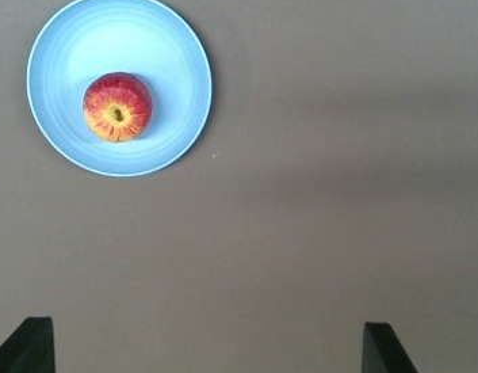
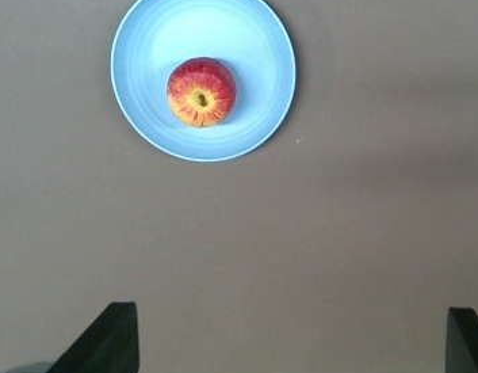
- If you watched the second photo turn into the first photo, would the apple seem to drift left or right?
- Left
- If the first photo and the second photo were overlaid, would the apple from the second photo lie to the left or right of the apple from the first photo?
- Right
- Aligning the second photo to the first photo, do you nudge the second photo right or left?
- Left
